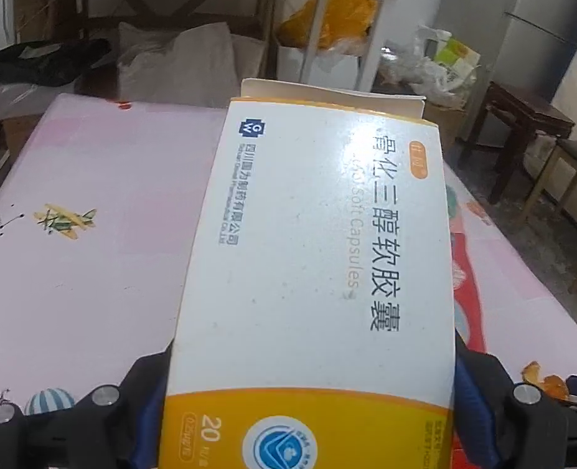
Operator: Is a pink table in the frame? Return JSON.
Robot: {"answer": true}
Operator: What's the camera's distance to the spot at pixel (188, 416)? Measure in cm. Return JSON.
Robot: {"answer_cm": 7.9}
